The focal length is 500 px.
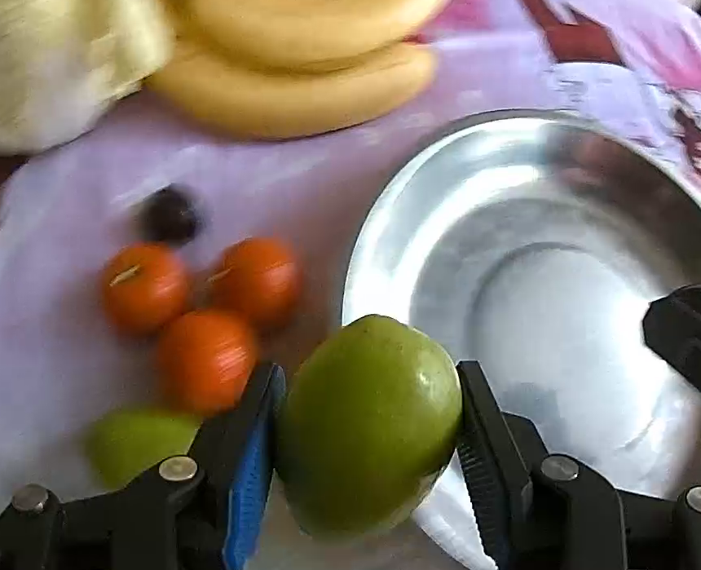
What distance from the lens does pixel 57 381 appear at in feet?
0.59

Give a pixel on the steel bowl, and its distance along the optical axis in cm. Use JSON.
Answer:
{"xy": [437, 192], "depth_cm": 22.5}

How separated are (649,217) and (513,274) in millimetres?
99

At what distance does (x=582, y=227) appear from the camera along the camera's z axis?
0.820ft

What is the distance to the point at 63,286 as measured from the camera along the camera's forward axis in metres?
0.20

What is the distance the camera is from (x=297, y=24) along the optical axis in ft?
0.68

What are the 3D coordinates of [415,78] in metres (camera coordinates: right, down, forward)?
(0.037, -0.116, 0.264)

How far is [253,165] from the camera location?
23.8 centimetres

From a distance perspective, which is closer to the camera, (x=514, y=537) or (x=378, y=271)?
(x=514, y=537)

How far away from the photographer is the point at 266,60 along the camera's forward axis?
0.710ft

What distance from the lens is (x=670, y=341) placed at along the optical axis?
0.14 meters

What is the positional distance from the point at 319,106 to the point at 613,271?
0.18m

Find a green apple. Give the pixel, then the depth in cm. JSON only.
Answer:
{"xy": [369, 426], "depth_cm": 9.3}

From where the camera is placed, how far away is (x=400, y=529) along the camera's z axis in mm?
176

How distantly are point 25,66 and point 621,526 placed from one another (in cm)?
23.2

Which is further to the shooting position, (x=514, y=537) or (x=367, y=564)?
(x=367, y=564)

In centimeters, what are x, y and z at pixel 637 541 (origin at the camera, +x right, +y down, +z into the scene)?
(4.7, 4.4, 6.5)

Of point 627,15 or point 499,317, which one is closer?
point 499,317
